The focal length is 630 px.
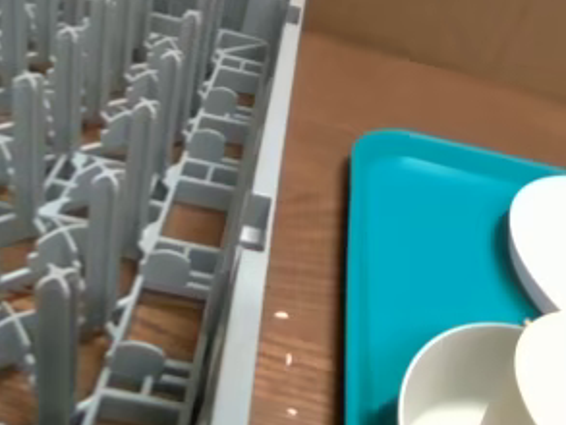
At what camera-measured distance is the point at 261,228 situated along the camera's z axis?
22.0 cm

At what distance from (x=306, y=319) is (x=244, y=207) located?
10.8cm

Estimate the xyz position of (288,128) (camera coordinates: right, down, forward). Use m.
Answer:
(0.004, -0.062, 0.459)

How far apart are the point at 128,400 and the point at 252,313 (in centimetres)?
9.1

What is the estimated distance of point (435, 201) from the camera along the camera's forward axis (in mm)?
425

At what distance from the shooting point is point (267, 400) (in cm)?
28.5

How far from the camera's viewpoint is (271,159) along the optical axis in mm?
244

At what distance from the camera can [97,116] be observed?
0.40 meters

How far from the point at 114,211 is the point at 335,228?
0.584ft

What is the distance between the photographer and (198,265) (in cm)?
32.0

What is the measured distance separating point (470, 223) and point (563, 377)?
0.21 meters

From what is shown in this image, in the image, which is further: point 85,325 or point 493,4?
point 493,4

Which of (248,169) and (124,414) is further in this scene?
(248,169)

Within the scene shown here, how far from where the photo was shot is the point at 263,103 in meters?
0.32

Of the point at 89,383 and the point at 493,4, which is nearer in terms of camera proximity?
the point at 89,383

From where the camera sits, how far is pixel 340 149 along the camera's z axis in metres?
0.45

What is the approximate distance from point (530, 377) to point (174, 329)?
0.526 ft

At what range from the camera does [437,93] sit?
0.56m

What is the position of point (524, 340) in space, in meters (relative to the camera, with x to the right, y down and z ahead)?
(0.083, 0.044, 0.217)

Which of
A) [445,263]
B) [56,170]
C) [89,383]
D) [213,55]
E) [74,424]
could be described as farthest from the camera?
[213,55]

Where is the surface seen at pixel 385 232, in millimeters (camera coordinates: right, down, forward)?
(63, 12, 388)

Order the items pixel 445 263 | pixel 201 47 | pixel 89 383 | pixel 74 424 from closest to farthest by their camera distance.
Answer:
pixel 74 424
pixel 89 383
pixel 445 263
pixel 201 47

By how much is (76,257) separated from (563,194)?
329mm
